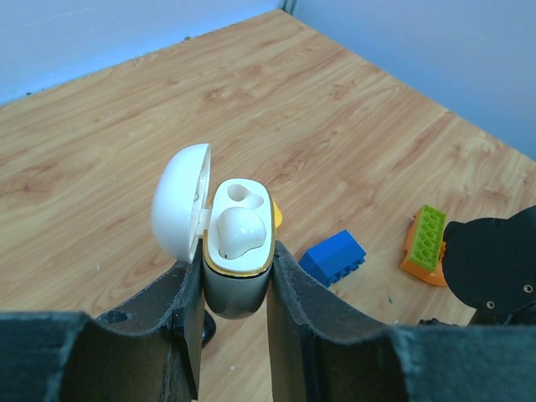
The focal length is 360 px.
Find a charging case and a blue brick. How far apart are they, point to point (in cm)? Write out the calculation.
Charging case: at (234, 222), depth ≈ 10.9 cm
Blue brick: at (332, 259), depth ≈ 40.6 cm
Gap in the image plane ≈ 11.9 cm
Depth gap = 40.6 - 10.9 = 29.7 cm
Distance = √(gap in the image plane² + depth gap²) = √(11.9² + 29.7²) = 32.0 cm
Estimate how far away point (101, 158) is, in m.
0.477
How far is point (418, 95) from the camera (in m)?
0.719
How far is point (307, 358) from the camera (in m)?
0.063
